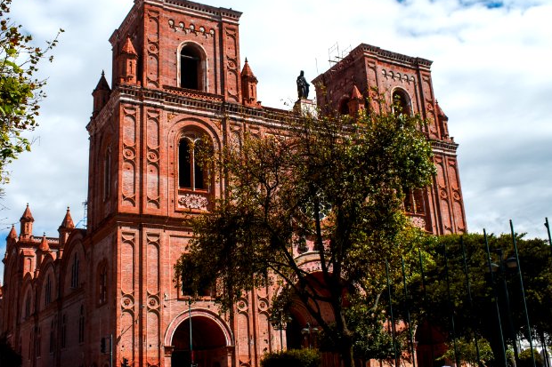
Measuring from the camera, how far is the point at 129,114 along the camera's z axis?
3599 cm

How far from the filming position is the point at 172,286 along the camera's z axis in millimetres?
34194

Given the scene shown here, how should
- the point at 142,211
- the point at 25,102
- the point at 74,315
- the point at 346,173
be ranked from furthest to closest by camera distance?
the point at 74,315 → the point at 142,211 → the point at 346,173 → the point at 25,102

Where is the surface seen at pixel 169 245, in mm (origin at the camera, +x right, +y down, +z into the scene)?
(-5922, 3456, 34857)

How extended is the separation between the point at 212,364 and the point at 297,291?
13.3 metres

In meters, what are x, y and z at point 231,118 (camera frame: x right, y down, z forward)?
(-2.76, -4.08, 39.01)

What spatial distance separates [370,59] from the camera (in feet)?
155

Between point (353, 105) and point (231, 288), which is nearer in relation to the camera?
point (231, 288)

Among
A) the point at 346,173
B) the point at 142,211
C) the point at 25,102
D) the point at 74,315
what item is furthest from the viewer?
the point at 74,315

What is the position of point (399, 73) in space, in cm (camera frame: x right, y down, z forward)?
(959, -860, 4860)

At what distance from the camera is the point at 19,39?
454 inches

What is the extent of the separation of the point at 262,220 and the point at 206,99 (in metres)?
17.4

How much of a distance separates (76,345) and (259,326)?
12.7m

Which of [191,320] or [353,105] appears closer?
[191,320]

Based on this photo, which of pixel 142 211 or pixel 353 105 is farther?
pixel 353 105

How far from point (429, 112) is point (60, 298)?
101ft

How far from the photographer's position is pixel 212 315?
113 ft

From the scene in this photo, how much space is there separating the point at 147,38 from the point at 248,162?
1820 centimetres

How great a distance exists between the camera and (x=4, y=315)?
230 feet

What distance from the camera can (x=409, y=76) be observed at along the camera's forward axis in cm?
4912

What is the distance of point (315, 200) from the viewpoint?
22.6 m

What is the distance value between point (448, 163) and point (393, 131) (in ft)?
90.6

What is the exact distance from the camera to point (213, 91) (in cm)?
3961
